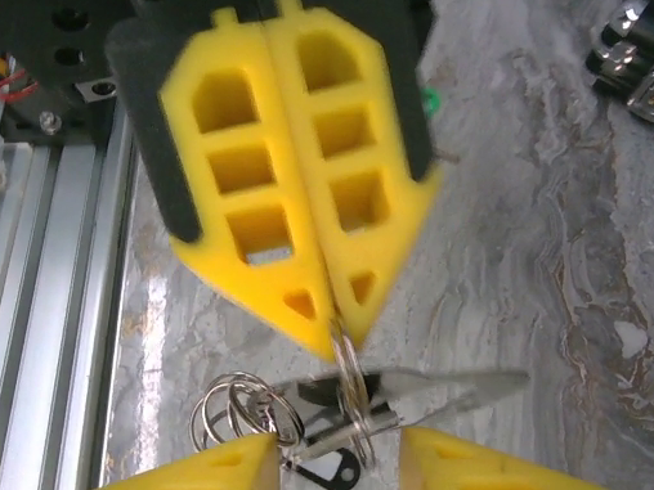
How far away does pixel 272,301 sit from the point where this was shot? [cm]
=> 9 cm
is pixel 466,335 further away than 50 cm from cam
=> no
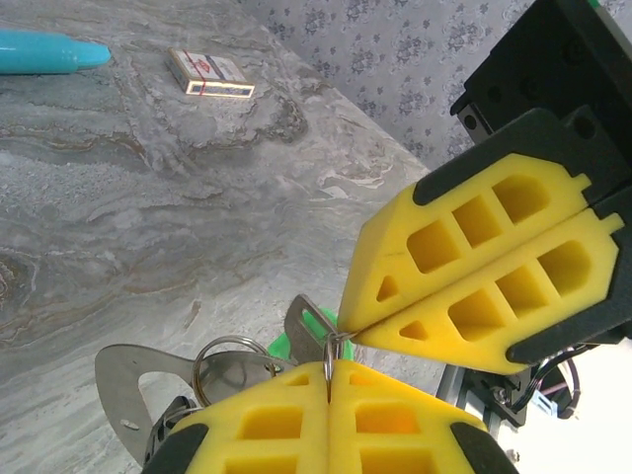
How far away does pixel 390,91 sit from the point where this was shot? [cm]
=> 69 cm
is pixel 609,371 further away than 30 cm from cam
=> yes
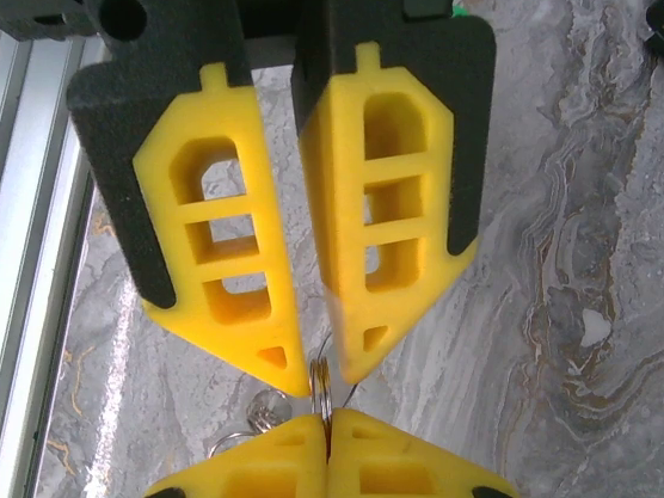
How far away does pixel 392,72 sit from the point where this was shot? [cm]
=> 7 cm
is pixel 626,180 further away than 19 cm from cam
=> yes
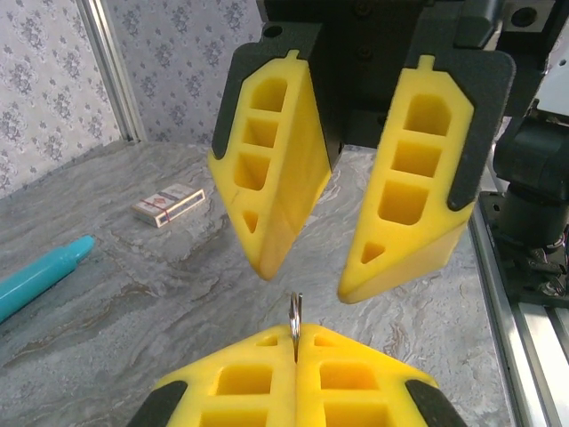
How far away does pixel 22,175 sit from the point where this was shot? [cm]
=> 62 cm
is pixel 404,272 further away than 5.8 cm from cam
=> yes
